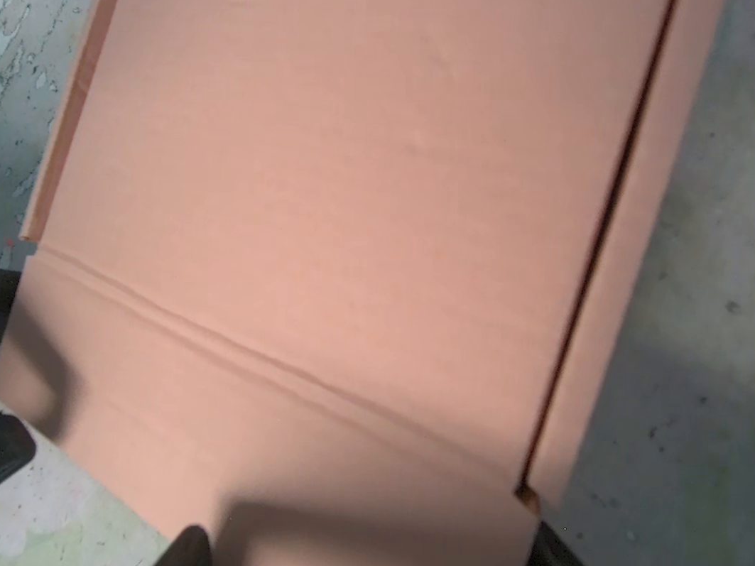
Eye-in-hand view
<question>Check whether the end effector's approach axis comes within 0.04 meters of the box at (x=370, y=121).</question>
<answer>no</answer>
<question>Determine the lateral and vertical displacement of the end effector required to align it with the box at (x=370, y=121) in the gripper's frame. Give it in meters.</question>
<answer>0.004 meters to the right / 0.069 meters up</answer>
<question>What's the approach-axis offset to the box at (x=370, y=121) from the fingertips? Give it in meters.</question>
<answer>0.038 meters</answer>
